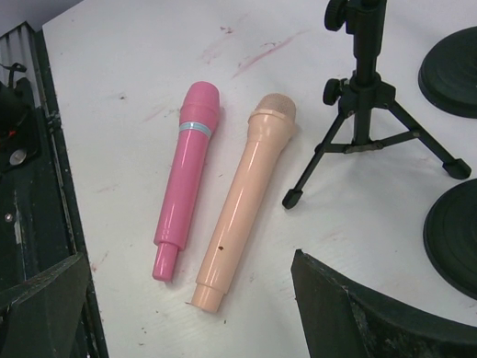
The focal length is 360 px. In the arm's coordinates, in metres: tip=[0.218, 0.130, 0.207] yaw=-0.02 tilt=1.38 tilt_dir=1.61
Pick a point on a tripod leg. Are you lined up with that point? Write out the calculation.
Tripod leg: at (294, 194)
Spot straight below the gripper: (266, 341)
Error right in the picture ≈ 0.042 m
Error up in the picture ≈ 0.128 m
Picture right, in the arm's axes = (cos(yaw), sin(yaw)) = (cos(-0.02), sin(-0.02)) = (1.000, -0.020)
Picture up, in the arm's axes = (-sin(yaw), cos(yaw)) = (0.020, 1.000)
Move = error right · picture right + error up · picture up = 0.042 · (1.000, -0.020) + 0.128 · (0.020, 1.000) = (0.045, 0.127) m
Goal = tip + move = (0.218, 0.130) + (0.045, 0.127) = (0.263, 0.257) m
Length of the move = √(0.045² + 0.127²) = 0.135 m
Lined up (within 0.02 m)? 0.135 ≥ 0.02, so no
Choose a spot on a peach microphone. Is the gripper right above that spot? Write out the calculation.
Peach microphone: at (271, 121)
Spot straight below the gripper: (266, 341)
Error right in the picture ≈ 0.032 m
Error up in the picture ≈ 0.201 m
Picture right, in the arm's axes = (cos(yaw), sin(yaw)) = (cos(-0.02), sin(-0.02)) = (1.000, -0.020)
Picture up, in the arm's axes = (-sin(yaw), cos(yaw)) = (0.020, 1.000)
Move = error right · picture right + error up · picture up = 0.032 · (1.000, -0.020) + 0.201 · (0.020, 1.000) = (0.036, 0.200) m
Goal = tip + move = (0.218, 0.130) + (0.036, 0.200) = (0.254, 0.330) m
Length of the move = √(0.036² + 0.200²) = 0.203 m
Lined up (within 0.02 m)? 0.203 ≥ 0.02, so no
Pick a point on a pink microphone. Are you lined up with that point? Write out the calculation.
Pink microphone: at (199, 111)
Spot straight below the gripper: (266, 341)
Error right in the picture ≈ -0.046 m
Error up in the picture ≈ 0.243 m
Picture right, in the arm's axes = (cos(yaw), sin(yaw)) = (cos(-0.02), sin(-0.02)) = (1.000, -0.020)
Picture up, in the arm's axes = (-sin(yaw), cos(yaw)) = (0.020, 1.000)
Move = error right · picture right + error up · picture up = -0.046 · (1.000, -0.020) + 0.243 · (0.020, 1.000) = (-0.041, 0.244) m
Goal = tip + move = (0.218, 0.130) + (-0.041, 0.244) = (0.177, 0.374) m
Length of the move = √((-0.041)² + 0.244²) = 0.247 m
Lined up (within 0.02 m)? 0.247 ≥ 0.02, so no
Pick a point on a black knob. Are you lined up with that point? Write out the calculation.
Black knob: at (333, 89)
Spot straight below the gripper: (266, 341)
Error right in the picture ≈ 0.087 m
Error up in the picture ≈ 0.177 m
Picture right, in the arm's axes = (cos(yaw), sin(yaw)) = (cos(-0.02), sin(-0.02)) = (1.000, -0.020)
Picture up, in the arm's axes = (-sin(yaw), cos(yaw)) = (0.020, 1.000)
Move = error right · picture right + error up · picture up = 0.087 · (1.000, -0.020) + 0.177 · (0.020, 1.000) = (0.091, 0.175) m
Goal = tip + move = (0.218, 0.130) + (0.091, 0.175) = (0.309, 0.305) m
Length of the move = √(0.091² + 0.175²) = 0.197 m
Lined up (within 0.02 m)? 0.197 ≥ 0.02, so no
